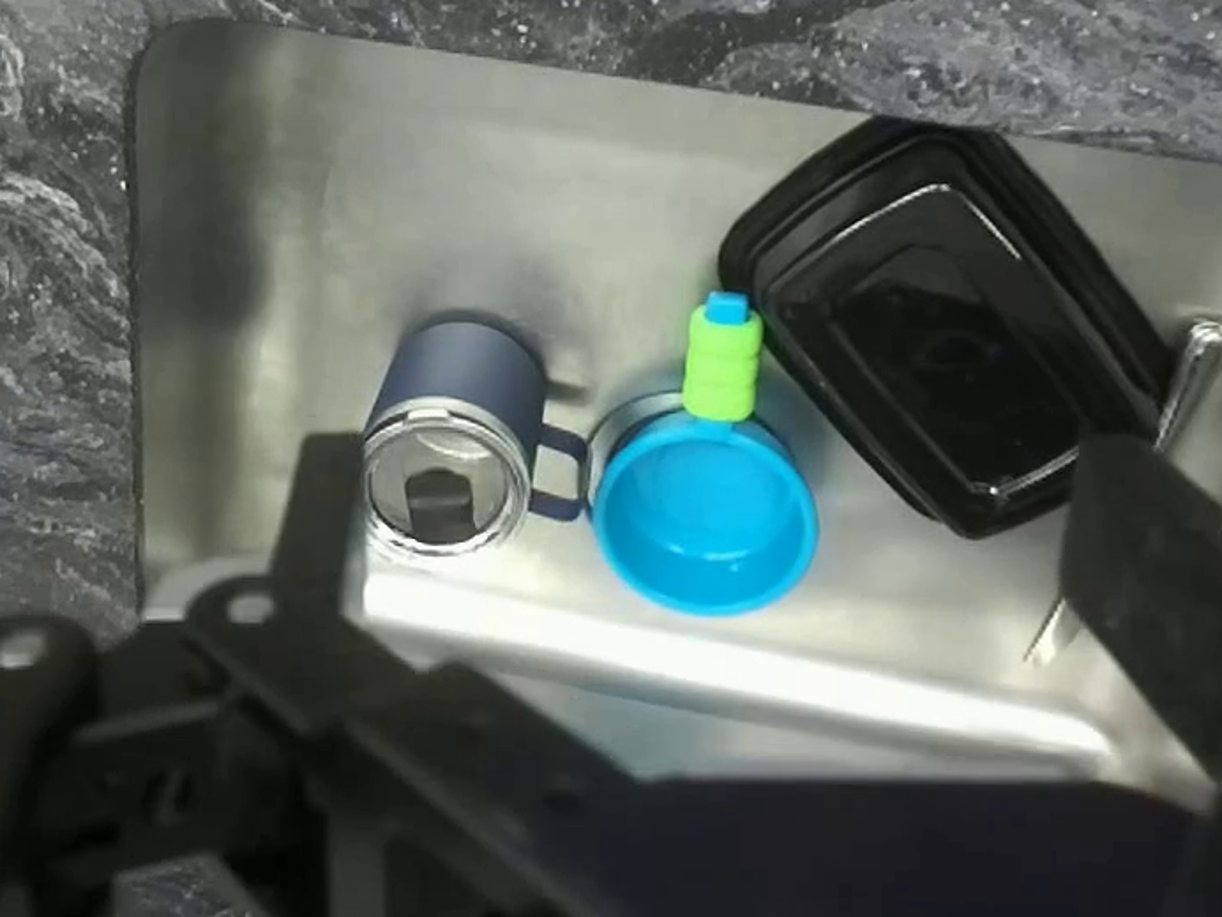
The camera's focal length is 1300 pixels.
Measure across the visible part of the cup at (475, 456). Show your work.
Actual span ≈ 12.1 cm
Edge pixels: (475, 322), (475, 550)
Span in pixels = 550 - 322 = 228 px
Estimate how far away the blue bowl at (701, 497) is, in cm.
69.6
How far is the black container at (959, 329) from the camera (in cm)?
60.2
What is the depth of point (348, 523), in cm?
13.3
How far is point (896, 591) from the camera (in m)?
0.74
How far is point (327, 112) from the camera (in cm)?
66.2
